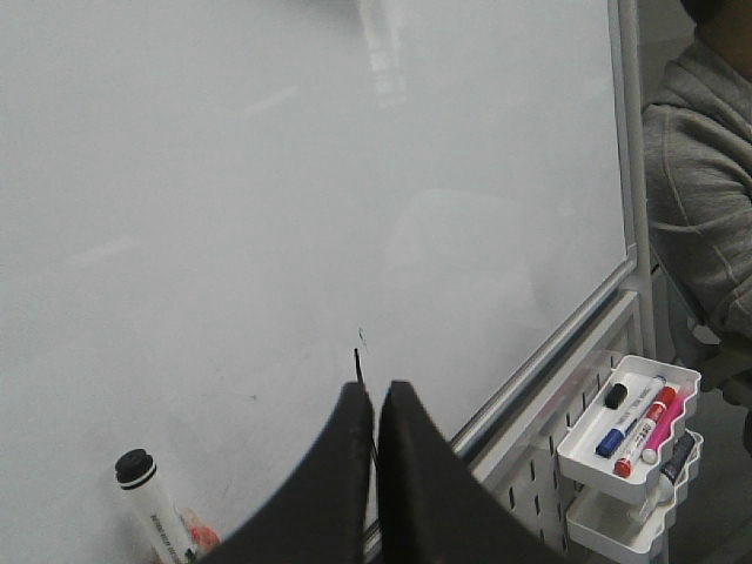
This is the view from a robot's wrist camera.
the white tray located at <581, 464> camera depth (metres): 0.563
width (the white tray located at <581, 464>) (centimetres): 9.1
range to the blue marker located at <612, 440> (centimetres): 59.0
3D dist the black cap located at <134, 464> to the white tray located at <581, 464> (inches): 17.9
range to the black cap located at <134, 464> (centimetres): 23.5
